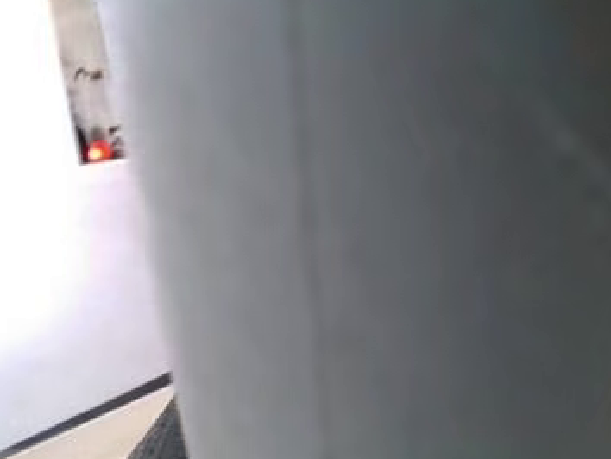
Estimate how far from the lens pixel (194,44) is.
5.3cm
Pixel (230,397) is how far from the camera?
6.3cm
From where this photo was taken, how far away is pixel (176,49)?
5.4cm
